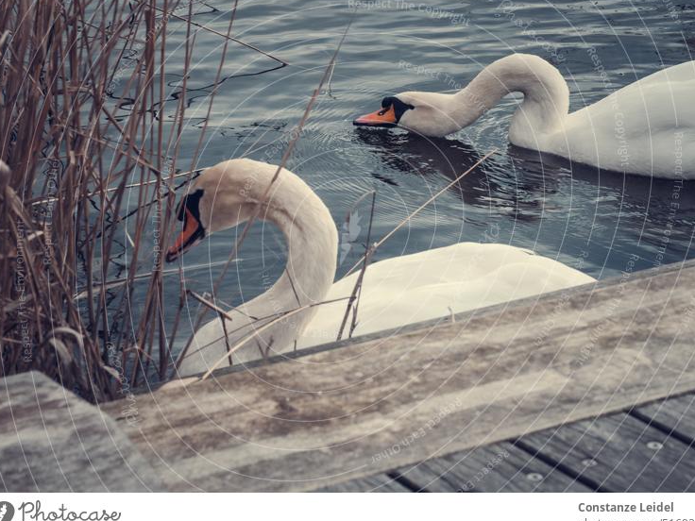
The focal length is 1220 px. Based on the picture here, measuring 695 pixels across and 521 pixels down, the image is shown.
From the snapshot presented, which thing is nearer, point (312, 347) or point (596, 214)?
point (312, 347)

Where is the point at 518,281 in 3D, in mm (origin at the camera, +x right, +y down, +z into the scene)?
(581, 72, 4147)

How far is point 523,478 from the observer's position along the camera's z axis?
2.40m

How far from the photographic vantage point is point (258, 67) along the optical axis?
891 centimetres

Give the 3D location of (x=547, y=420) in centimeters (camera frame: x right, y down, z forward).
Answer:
(42, 34, 259)

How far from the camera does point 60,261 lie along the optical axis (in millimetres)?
3269

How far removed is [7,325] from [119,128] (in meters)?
0.60

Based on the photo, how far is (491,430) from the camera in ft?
8.36

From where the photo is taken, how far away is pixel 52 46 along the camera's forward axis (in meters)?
3.29

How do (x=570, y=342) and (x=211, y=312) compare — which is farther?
(x=211, y=312)

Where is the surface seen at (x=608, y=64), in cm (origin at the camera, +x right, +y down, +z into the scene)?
(192, -144, 899)

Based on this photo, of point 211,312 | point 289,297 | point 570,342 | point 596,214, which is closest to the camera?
point 570,342

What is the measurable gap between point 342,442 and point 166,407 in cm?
42

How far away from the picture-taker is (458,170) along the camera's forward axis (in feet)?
25.5

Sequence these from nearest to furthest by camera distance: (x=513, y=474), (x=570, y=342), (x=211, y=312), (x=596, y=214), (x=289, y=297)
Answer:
(x=513, y=474) → (x=570, y=342) → (x=289, y=297) → (x=211, y=312) → (x=596, y=214)

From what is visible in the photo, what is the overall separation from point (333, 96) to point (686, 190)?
263 centimetres

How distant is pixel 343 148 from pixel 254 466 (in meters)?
5.54

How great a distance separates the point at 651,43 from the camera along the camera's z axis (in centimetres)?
937

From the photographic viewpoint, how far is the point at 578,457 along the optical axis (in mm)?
2480

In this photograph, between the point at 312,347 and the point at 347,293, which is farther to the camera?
the point at 347,293

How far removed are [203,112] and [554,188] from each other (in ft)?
7.73

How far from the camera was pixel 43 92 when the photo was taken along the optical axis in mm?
3624

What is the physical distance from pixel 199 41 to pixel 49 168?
607cm
